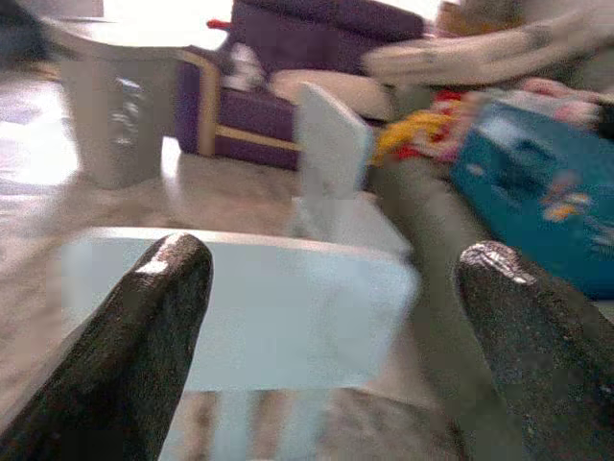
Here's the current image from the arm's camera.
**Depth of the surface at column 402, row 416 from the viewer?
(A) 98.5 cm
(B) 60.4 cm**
A

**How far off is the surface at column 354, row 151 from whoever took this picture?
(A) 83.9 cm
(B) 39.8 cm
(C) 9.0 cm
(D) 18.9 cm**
A

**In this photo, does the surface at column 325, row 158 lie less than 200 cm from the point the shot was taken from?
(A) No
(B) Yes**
B

